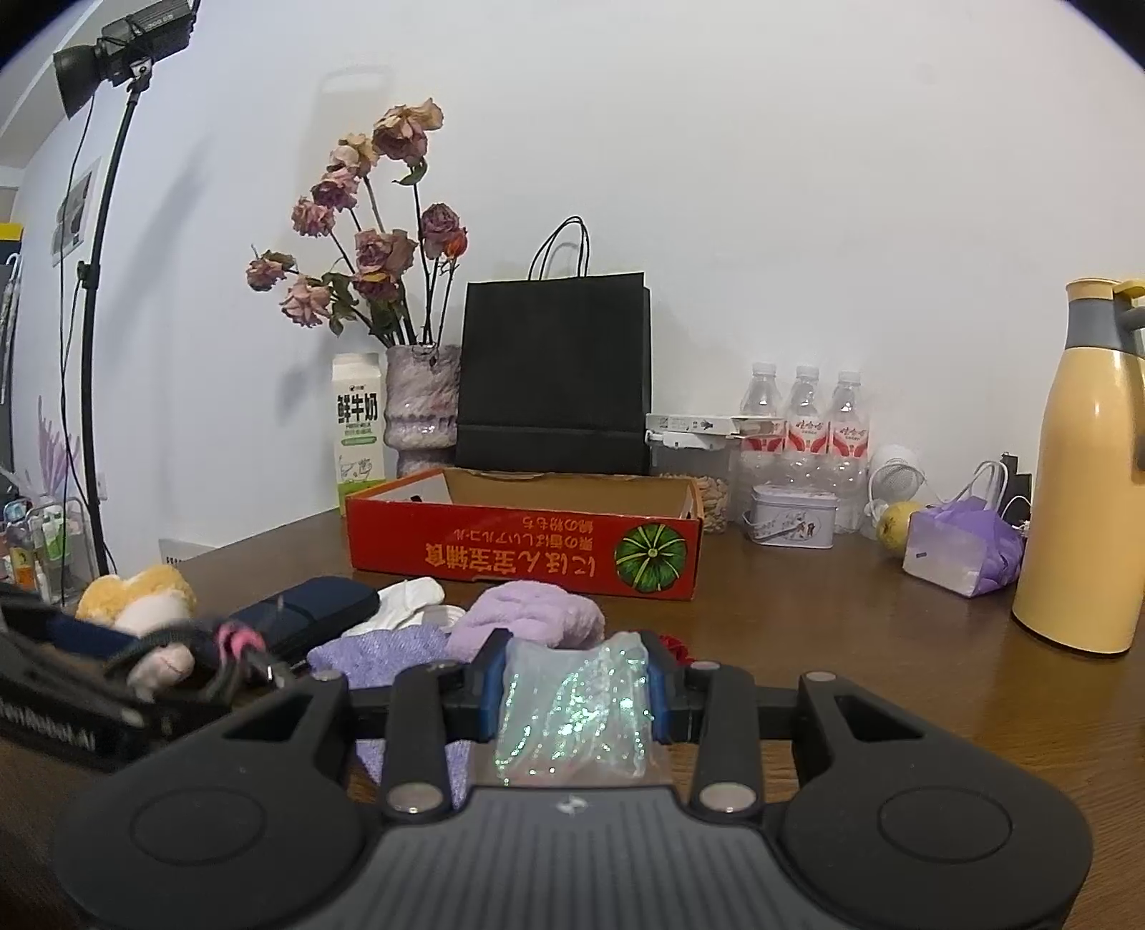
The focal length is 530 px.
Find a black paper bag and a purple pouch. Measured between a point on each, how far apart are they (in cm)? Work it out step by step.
Black paper bag: pixel (554, 356), depth ≈ 66.6 cm
Purple pouch: pixel (960, 544), depth ≈ 43.2 cm
Offset across the image ≈ 47.3 cm
Depth offset = 66.6 - 43.2 = 23.4 cm
Straight-line distance = sqrt(offset across the image^2 + depth offset^2) = sqrt(47.3^2 + 23.4^2) = 52.8 cm
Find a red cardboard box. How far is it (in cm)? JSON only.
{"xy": [590, 534], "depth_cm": 43.8}
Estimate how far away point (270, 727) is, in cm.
7.1
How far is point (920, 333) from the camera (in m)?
0.63
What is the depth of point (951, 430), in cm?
64.3
